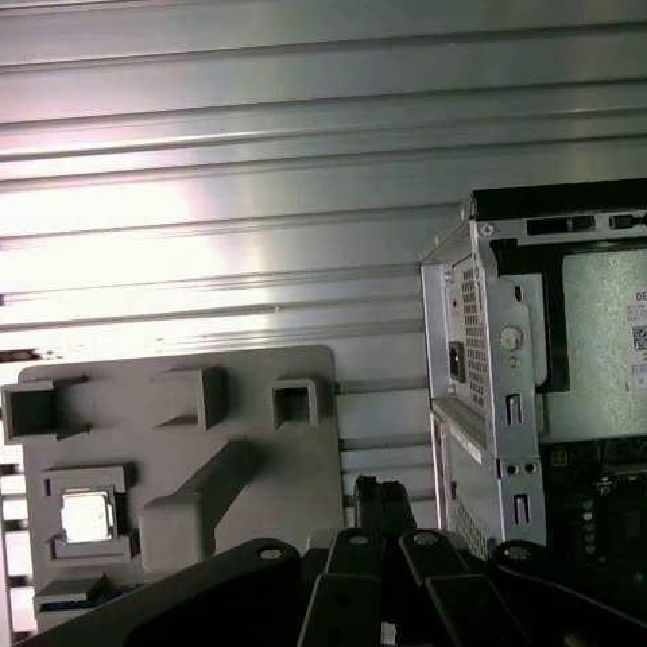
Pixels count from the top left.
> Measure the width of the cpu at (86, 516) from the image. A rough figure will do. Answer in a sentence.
Edge to edge, the cpu at (86, 516) spans 0.03 m.
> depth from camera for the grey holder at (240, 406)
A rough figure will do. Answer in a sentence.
The grey holder at (240, 406) sits 0.37 m from the camera.
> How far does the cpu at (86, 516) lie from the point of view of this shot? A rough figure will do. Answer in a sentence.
The z-distance from the camera to the cpu at (86, 516) is 0.35 m.
